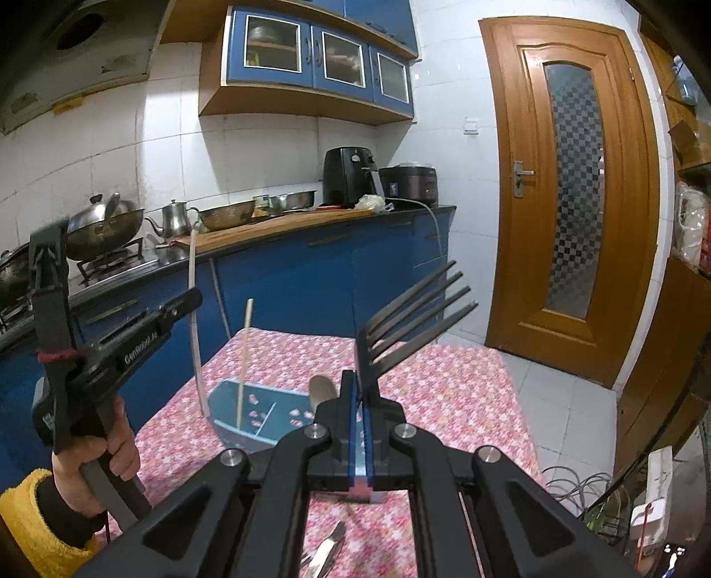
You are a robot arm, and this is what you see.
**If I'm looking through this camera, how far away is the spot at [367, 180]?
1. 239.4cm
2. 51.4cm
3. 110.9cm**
3

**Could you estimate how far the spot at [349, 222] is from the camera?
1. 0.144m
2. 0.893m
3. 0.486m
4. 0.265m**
2

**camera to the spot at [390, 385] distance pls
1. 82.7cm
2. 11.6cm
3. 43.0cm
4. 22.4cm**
3

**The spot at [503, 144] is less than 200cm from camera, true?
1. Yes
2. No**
1

